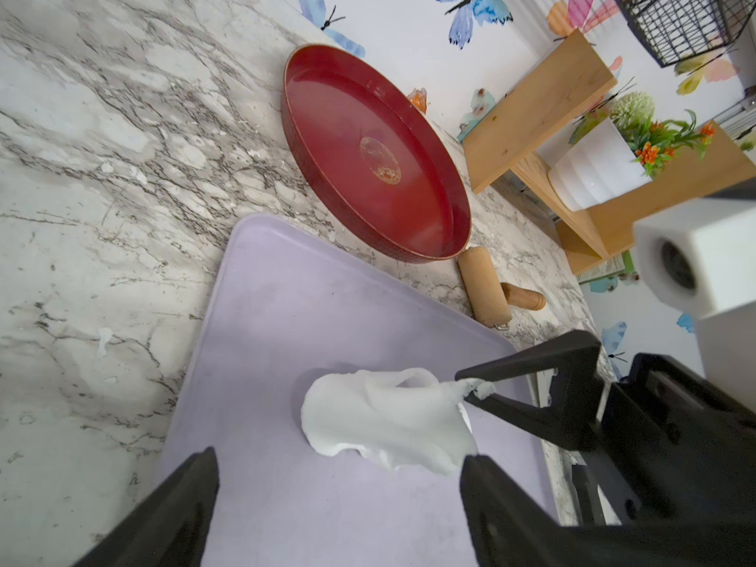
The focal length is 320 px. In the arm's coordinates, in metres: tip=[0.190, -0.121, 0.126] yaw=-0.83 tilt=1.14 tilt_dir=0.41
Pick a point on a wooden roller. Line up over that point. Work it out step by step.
Wooden roller: at (493, 296)
Spot straight below the gripper: (218, 484)
Offset right in the picture: about 0.283 m
Offset up in the picture: about 0.191 m
Picture right, in the arm's axes = (cos(yaw), sin(yaw)) = (cos(-0.83), sin(-0.83)) = (0.675, -0.738)
Picture up, in the arm's axes = (-sin(yaw), cos(yaw)) = (0.738, 0.675)
Move = offset right * picture right + offset up * picture up = 0.283 * (0.675, -0.738) + 0.191 * (0.738, 0.675) = (0.332, -0.080) m
Goal = tip + move = (0.190, -0.121) + (0.332, -0.080) = (0.522, -0.201) m
Length of the move = sqrt(0.332^2 + (-0.080)^2) = 0.342 m
Lined up to begin with (within 0.02 m)? 0.342 >= 0.02, so no
